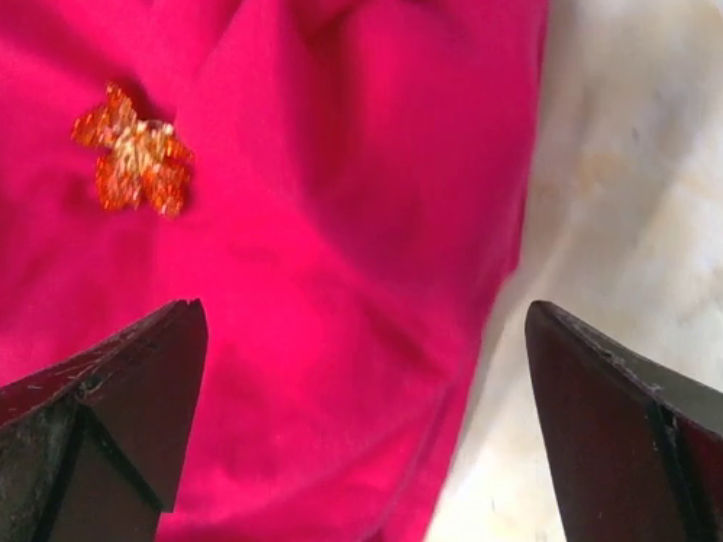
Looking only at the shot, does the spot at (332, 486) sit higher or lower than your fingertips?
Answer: lower
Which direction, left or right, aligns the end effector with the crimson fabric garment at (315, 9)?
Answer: left
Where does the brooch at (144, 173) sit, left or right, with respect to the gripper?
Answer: left
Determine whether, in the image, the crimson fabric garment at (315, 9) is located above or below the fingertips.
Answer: above
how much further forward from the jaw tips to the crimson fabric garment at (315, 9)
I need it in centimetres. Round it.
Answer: 7 cm
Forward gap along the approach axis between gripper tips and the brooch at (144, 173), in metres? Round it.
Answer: 0.07 m
